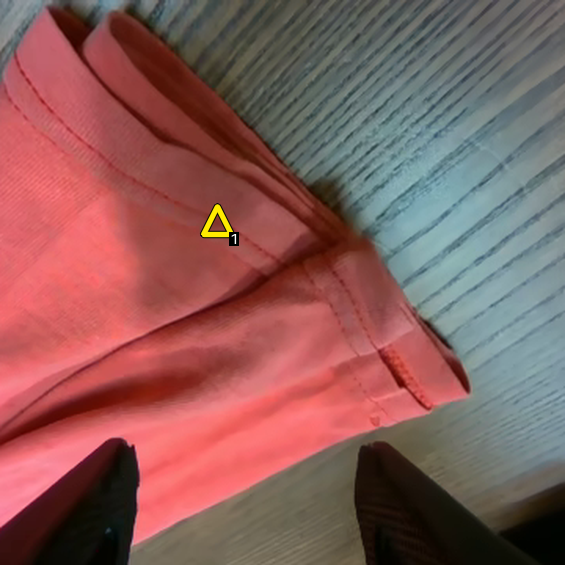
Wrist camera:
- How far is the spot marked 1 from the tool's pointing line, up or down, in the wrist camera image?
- Up 0.029 meters.
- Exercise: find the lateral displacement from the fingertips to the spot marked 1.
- Left 0.008 meters.
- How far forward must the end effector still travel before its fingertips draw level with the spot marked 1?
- 0.059 meters.
